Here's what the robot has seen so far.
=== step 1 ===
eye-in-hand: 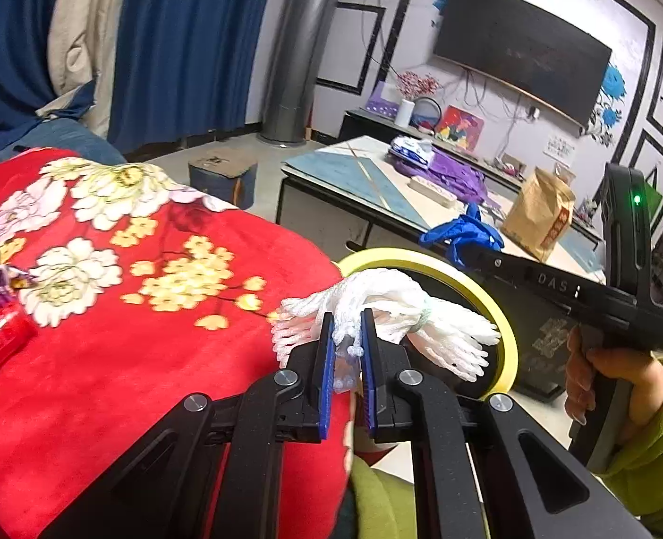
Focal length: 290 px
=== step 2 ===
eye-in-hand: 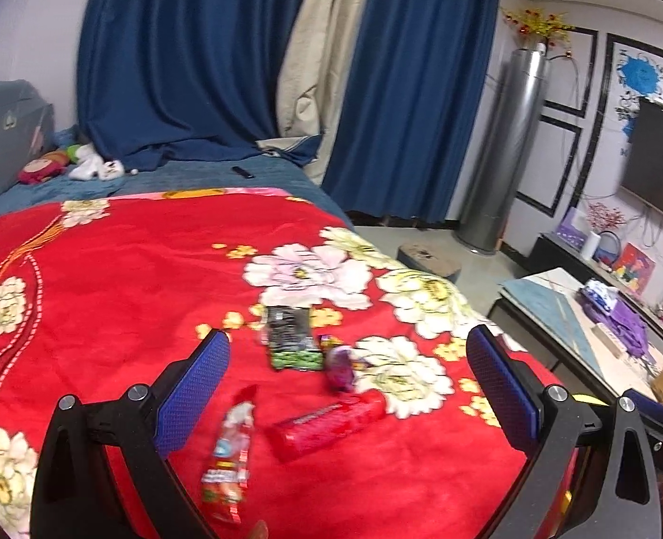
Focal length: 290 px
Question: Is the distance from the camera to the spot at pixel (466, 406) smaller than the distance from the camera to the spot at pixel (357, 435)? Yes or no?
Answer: No.

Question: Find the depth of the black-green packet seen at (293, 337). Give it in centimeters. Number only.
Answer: 27.1

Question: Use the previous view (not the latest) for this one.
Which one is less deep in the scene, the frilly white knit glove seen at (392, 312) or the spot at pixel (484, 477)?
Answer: spot at pixel (484, 477)

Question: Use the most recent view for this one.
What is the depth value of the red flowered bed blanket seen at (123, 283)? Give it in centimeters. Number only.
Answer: 28.0

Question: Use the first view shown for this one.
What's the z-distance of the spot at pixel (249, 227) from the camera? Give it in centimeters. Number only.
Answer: 27.6

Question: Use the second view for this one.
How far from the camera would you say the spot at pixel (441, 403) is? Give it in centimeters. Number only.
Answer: 25.2

